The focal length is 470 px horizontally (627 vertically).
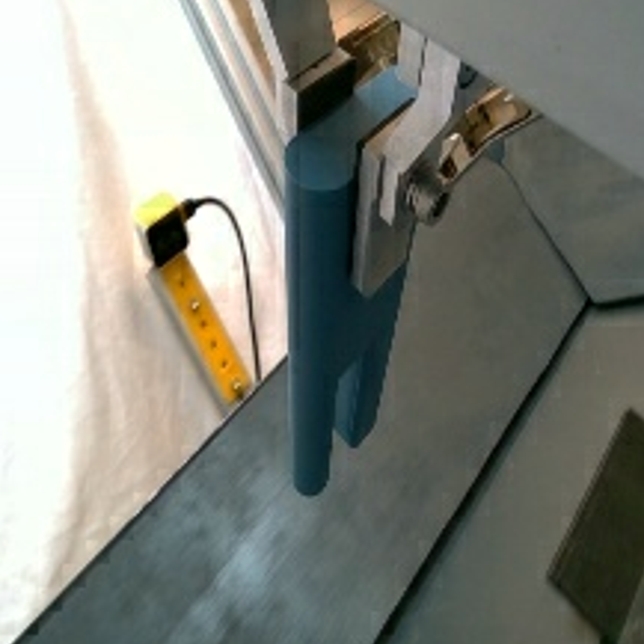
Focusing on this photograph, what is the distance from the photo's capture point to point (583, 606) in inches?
10.26

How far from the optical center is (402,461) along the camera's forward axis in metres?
0.425

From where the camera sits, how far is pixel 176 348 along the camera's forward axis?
1.775 feet

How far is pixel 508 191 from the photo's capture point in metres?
0.622

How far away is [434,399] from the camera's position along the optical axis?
458 millimetres

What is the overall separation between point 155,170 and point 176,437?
231 millimetres

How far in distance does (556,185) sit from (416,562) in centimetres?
39.6

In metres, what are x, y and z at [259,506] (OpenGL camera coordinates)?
(-0.055, -0.122, -0.408)

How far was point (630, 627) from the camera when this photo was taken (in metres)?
0.255

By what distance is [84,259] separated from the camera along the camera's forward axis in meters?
0.482

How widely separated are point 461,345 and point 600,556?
0.235 meters

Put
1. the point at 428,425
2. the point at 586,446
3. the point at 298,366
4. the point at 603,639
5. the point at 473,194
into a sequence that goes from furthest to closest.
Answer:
1. the point at 473,194
2. the point at 428,425
3. the point at 586,446
4. the point at 603,639
5. the point at 298,366

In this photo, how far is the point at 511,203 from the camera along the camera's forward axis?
24.02 inches

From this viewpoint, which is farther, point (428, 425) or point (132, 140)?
point (132, 140)

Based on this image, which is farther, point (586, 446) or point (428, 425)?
point (428, 425)

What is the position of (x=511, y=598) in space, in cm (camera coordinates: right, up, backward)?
(13.1, -14.3, -32.0)

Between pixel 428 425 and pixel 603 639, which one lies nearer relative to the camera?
pixel 603 639

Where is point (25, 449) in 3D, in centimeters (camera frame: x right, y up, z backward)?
(-28.4, -9.2, -43.5)

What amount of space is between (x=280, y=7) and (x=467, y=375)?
40.8 cm

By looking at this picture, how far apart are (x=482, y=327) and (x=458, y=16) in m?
0.459

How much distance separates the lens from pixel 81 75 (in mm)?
508

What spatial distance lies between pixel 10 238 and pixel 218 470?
27.3 centimetres

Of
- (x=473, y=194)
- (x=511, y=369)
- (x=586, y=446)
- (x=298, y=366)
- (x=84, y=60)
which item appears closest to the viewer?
(x=298, y=366)
